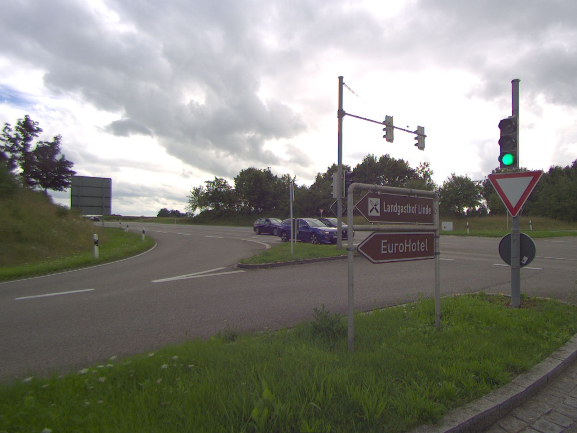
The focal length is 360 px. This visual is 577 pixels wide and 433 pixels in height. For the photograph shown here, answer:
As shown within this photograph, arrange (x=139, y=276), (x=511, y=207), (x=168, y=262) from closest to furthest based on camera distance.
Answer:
(x=511, y=207)
(x=139, y=276)
(x=168, y=262)

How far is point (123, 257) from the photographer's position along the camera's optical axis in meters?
14.8

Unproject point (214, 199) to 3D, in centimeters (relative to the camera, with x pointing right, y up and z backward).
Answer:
(-1608, 347, -7814)

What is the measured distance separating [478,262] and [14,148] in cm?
3199

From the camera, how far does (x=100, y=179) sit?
131 feet

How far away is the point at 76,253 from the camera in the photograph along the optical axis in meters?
16.9

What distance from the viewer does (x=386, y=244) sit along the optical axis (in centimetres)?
404

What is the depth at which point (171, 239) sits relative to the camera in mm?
24007

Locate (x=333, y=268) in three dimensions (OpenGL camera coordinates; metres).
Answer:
(1.35, -1.49, -10.60)

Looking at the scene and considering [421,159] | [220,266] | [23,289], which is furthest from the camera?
[421,159]

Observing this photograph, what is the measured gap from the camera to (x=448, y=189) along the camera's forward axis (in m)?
47.8

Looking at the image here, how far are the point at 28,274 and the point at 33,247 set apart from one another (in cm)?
682

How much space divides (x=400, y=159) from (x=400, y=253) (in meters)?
73.5

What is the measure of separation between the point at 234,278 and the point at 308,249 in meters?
5.08

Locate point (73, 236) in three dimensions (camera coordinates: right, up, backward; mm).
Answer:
(-12724, -1176, -21853)

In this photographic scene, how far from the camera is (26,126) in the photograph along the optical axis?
94.6 feet

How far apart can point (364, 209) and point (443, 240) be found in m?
18.0

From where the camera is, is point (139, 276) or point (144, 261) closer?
point (139, 276)

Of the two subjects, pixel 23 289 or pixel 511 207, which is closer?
pixel 511 207

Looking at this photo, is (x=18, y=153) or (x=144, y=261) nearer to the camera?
(x=144, y=261)

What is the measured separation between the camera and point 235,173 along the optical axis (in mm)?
78448

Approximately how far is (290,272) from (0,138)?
2945 cm

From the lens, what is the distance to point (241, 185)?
226ft
